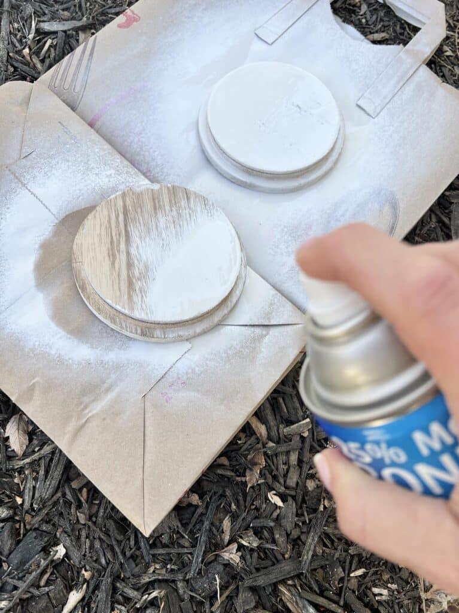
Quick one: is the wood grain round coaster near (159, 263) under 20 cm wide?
yes
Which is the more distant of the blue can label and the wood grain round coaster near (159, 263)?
wood grain round coaster
